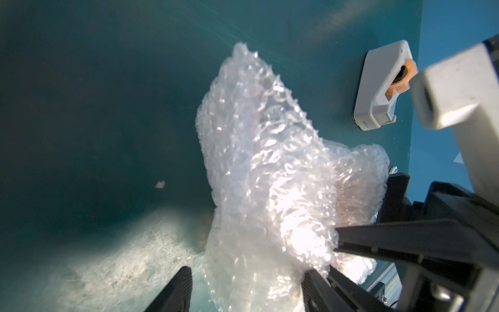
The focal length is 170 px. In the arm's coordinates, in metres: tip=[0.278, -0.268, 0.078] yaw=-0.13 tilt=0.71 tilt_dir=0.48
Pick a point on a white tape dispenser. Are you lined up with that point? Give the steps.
White tape dispenser: pixel (378, 86)
Spot straight below the gripper: (204, 219)
Error right in the picture: about 0.250 m
Error up in the picture: about 0.137 m
Picture right, in the arm's axes = (cos(yaw), sin(yaw)) = (cos(-0.13), sin(-0.13)) = (0.992, -0.130)
Picture up, in the arm's axes = (-sin(yaw), cos(yaw)) = (0.130, 0.992)
Move = error right * picture right + error up * picture up = 0.250 * (0.992, -0.130) + 0.137 * (0.130, 0.992) = (0.266, 0.103) m
Target = tip + move = (0.278, -0.268) + (0.266, 0.103) = (0.544, -0.165) m
Distance to move = sqrt(0.266^2 + 0.103^2) = 0.285 m
Lined up (within 0.02 m)? 0.285 >= 0.02, so no
